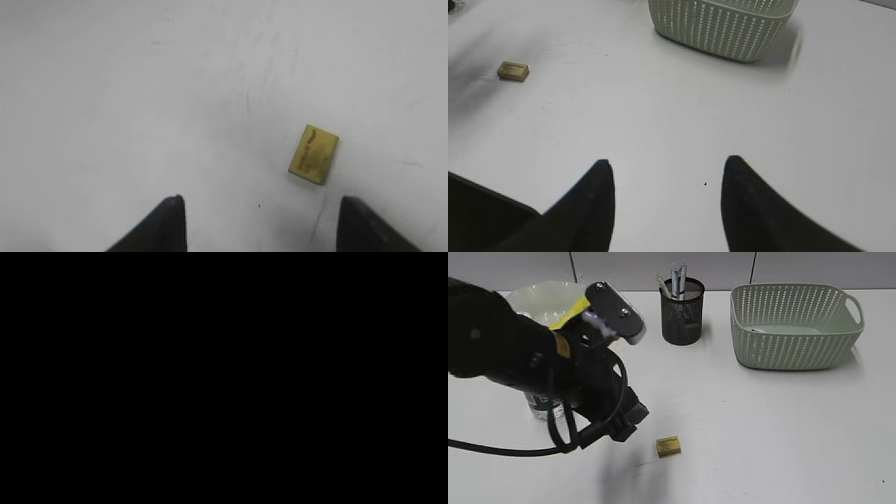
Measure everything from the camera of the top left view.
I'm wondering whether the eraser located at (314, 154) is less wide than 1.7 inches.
yes

